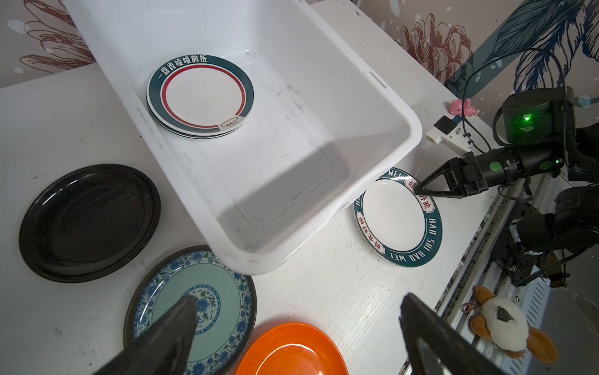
What direction should the gripper shift laterally to get closer to the teal floral plate at column 223, row 292? Left
Looking across the image horizontally, which side of the black plate at column 89, row 222 are the gripper fingers on? Right
The teal floral plate at column 223, row 292 stays where it is. Does the orange plate at column 292, row 351 need to move up or down in the image to get there? Up
Which 3D move takes the teal floral plate at column 223, row 292 to the plastic bin at column 292, row 130, stated as camera left/right, up/down and forward/back distances? Right by 0.090 m; up by 0.241 m; forward by 0.139 m
Seen from the wrist camera, is moving the black plate at column 89, row 222 toward the orange plate at column 292, row 351 a move to the right or to the left? Right
